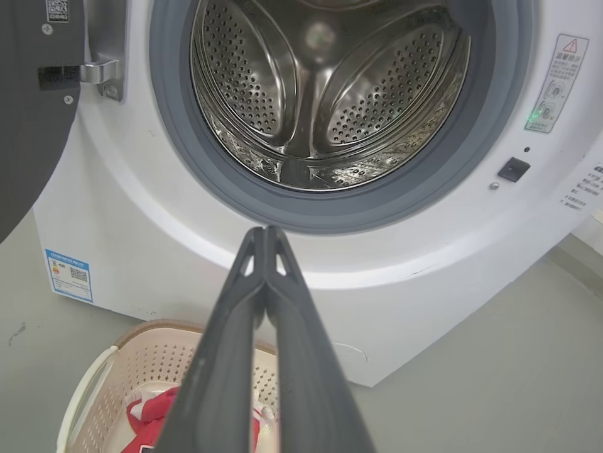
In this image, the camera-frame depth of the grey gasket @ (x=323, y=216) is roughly 0.384 metres.
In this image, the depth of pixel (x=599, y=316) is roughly 1.191 metres.
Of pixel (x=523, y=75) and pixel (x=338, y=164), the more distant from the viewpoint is pixel (x=338, y=164).
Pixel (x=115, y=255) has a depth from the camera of 0.418 metres.
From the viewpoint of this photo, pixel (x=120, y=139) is 0.326 metres away.
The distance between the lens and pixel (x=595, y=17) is 0.241 metres.
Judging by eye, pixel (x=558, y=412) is 0.776 metres from the camera.
